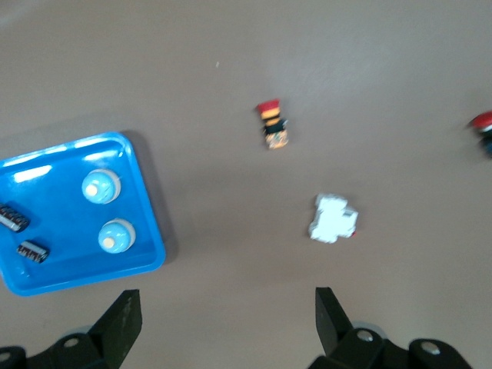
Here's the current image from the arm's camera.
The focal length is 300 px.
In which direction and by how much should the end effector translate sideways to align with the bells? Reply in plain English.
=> 0.243 m to the left to line up with the bells.
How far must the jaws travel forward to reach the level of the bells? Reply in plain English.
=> Approx. 0.362 m.
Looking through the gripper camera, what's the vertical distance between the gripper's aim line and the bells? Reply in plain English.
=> About 0.017 m up.
